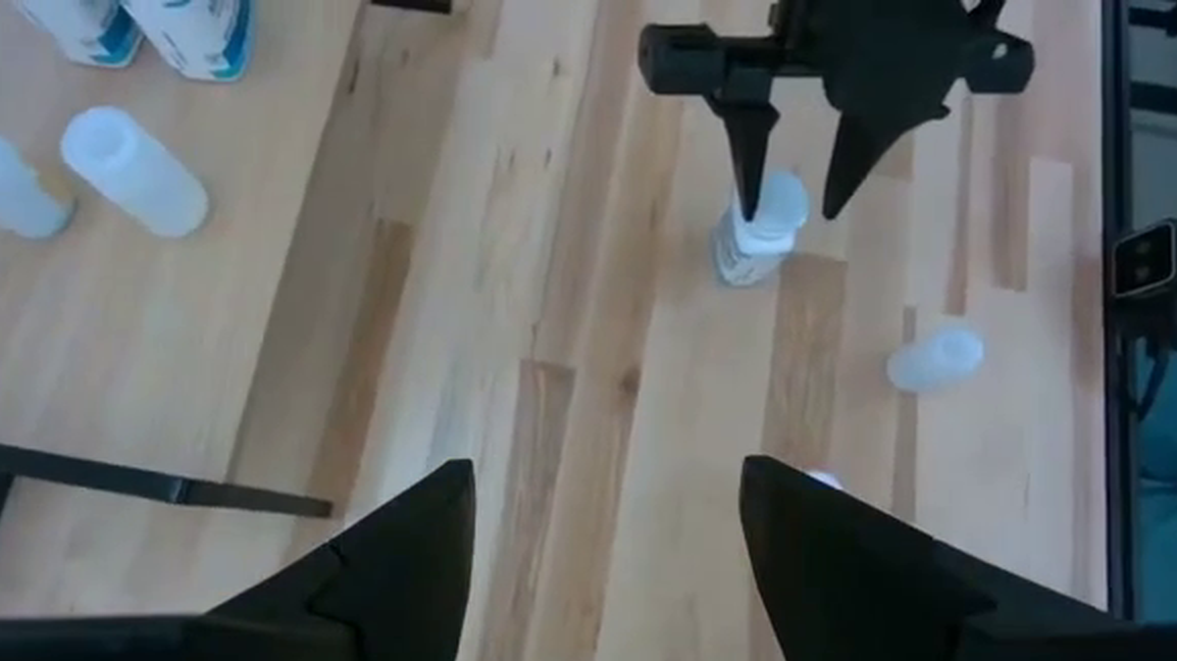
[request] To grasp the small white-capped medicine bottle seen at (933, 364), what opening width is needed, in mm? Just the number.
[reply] 35
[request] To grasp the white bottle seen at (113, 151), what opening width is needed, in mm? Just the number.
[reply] 30
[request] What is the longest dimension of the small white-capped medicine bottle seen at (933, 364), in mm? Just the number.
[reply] 63
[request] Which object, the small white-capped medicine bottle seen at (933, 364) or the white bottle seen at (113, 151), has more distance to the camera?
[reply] small white-capped medicine bottle
